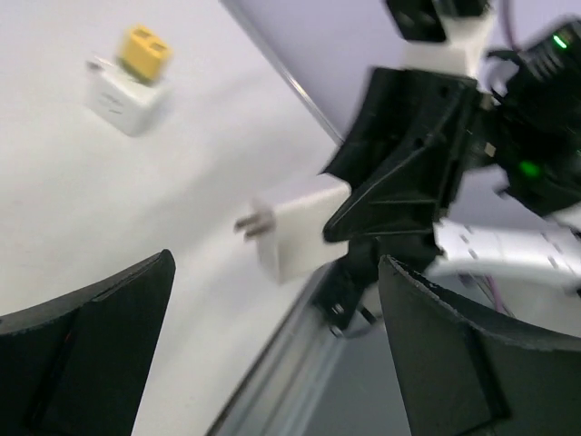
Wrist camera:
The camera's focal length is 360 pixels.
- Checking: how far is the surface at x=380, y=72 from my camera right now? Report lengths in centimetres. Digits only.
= 24.0
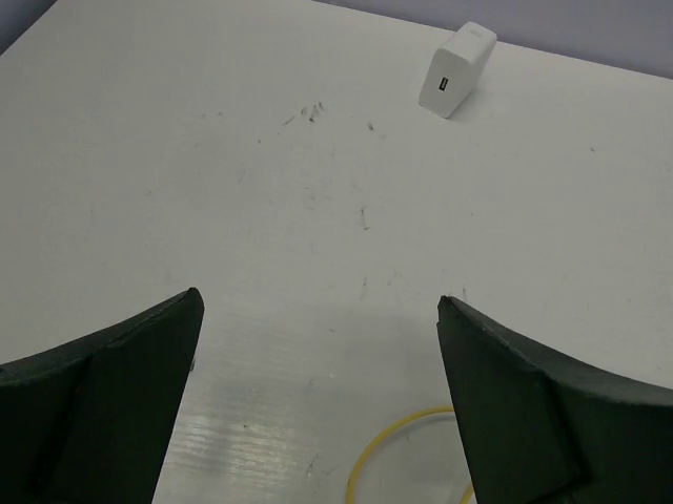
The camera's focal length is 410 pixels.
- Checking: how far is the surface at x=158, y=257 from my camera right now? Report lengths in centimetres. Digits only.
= 24.7
